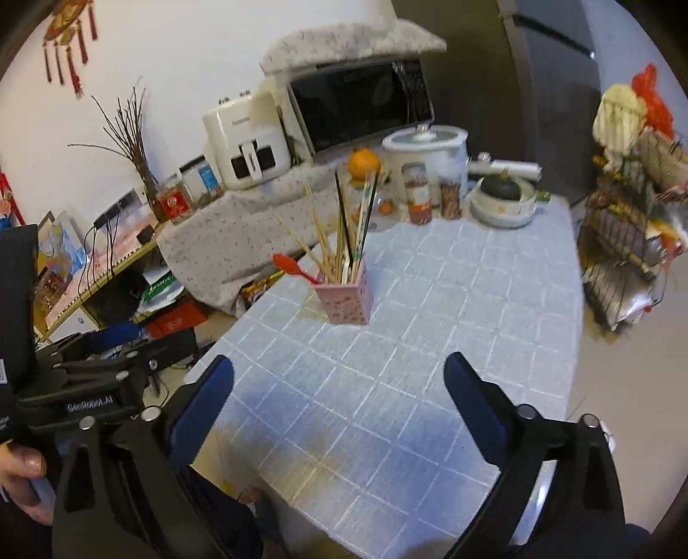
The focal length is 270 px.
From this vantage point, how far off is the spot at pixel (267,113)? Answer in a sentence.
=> The depth is 66.2 cm.
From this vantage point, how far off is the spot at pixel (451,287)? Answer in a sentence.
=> The depth is 45.4 cm.
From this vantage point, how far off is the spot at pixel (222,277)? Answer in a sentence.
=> The depth is 84.2 cm.
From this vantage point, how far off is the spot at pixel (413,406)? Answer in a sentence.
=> The depth is 32.2 cm.
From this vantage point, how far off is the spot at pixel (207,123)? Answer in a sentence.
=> The depth is 62.6 cm.
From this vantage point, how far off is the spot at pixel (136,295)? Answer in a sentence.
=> The depth is 84.1 cm.
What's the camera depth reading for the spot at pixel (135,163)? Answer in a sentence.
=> Its depth is about 68.3 cm.
